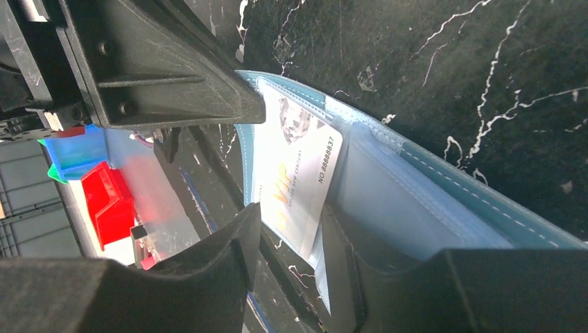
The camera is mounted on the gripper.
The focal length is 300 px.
The point at (x=174, y=152) sits deeper in the scene than the card located at (x=297, y=160), by 0.19 m.
The estimated depth of the point at (x=541, y=164) from the camera is 0.08 m.
The segment joining the point at (x=174, y=152) and the card located at (x=297, y=160) has a length of 0.23 m.
